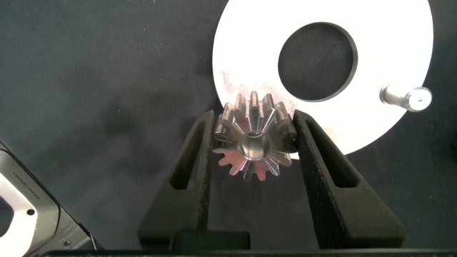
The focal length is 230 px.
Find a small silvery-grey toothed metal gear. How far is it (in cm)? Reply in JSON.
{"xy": [254, 130], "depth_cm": 10.8}
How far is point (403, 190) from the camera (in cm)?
17.9
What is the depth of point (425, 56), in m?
0.142
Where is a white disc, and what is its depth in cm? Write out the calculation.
Location: (386, 26)
Edges: (214, 77), (424, 77)
Apparent size = 424 − 214 = 210 px
Real size ≈ 13.5 cm
Distance = focal length × real size ÷ apparent size = 230 × 13.5 ÷ 210 = 14.8 cm
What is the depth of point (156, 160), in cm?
19.1
